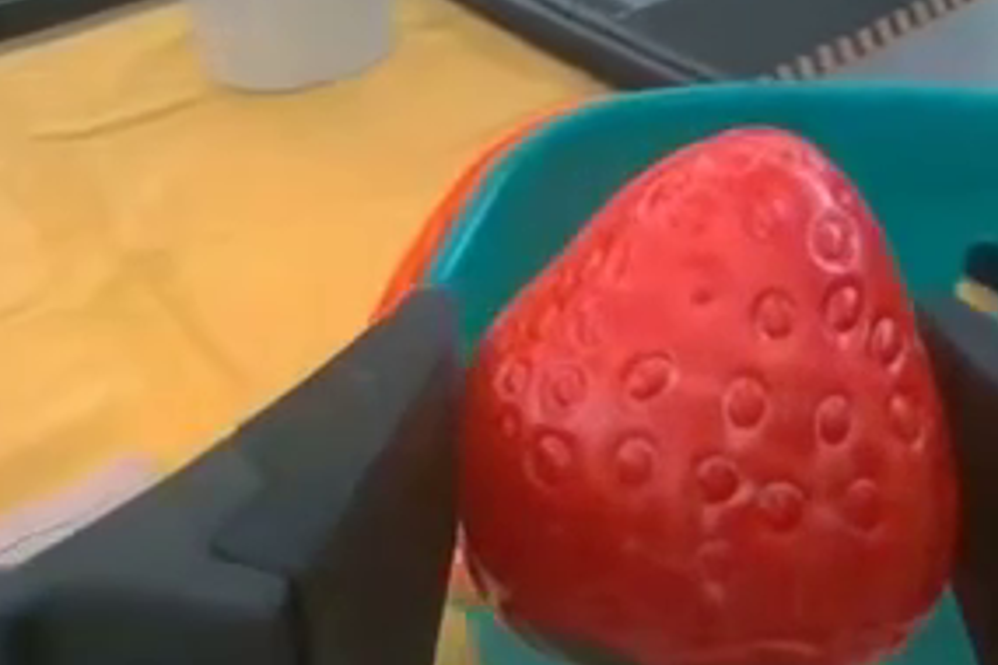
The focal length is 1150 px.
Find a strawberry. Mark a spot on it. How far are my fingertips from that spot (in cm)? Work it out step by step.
Where the fingertips would meet: pixel (681, 379), depth ≈ 10.9 cm
Strawberry: pixel (705, 435), depth ≈ 8.8 cm
Ahead = object depth - fingertip depth = 8.8 - 10.9 = -2.1 cm
Right of the fingertips ≈ 0.0 cm
Down from the fingertips ≈ 0.1 cm
Total distance = √(ahead² + right² + down²) = √((-2.1)² + 0.0² + 0.1²) = 2.1 cm
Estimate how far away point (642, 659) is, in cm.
9.0
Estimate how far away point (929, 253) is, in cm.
32.8
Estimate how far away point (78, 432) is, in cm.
35.8
